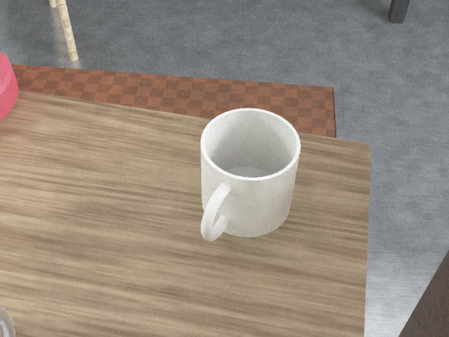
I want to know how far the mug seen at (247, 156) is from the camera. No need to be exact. 0.55 m
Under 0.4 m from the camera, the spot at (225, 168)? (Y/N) N
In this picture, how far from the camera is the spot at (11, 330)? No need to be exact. 0.40 m
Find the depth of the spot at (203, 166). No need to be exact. 0.48 m
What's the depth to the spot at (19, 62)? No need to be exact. 2.08 m
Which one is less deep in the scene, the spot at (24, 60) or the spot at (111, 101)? the spot at (111, 101)
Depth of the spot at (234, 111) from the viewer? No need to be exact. 0.50 m
